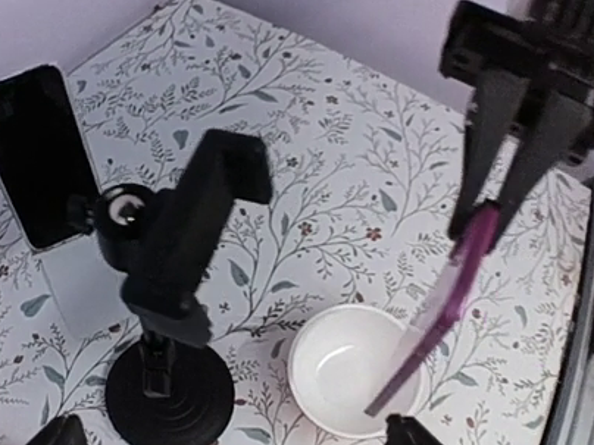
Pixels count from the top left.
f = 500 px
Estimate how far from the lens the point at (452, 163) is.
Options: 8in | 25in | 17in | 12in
25in
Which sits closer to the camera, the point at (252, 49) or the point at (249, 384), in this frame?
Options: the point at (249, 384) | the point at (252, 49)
the point at (249, 384)
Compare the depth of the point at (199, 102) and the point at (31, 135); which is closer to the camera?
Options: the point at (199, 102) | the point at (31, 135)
the point at (31, 135)
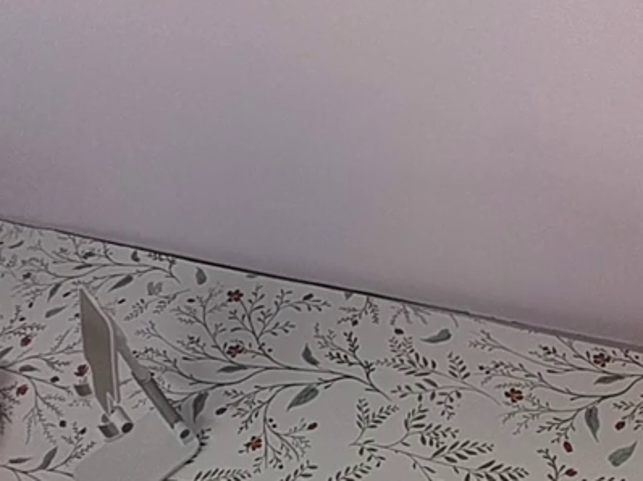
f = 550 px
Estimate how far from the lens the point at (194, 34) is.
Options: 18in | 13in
18in
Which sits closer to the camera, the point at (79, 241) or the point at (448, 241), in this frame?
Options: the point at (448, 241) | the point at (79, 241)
the point at (448, 241)
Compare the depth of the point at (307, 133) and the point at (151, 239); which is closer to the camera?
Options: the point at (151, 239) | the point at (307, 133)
the point at (307, 133)
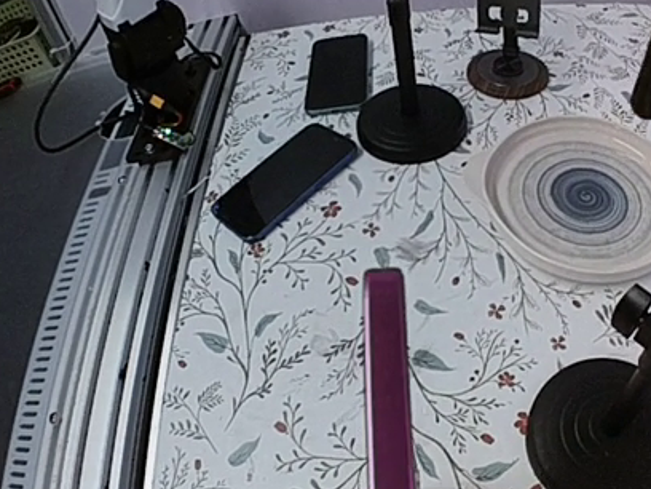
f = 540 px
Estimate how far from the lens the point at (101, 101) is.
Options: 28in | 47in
28in
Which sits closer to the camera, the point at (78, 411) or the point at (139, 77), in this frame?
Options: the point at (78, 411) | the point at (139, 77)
the point at (78, 411)
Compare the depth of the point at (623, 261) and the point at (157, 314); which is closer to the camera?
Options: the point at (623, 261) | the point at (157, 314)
the point at (623, 261)
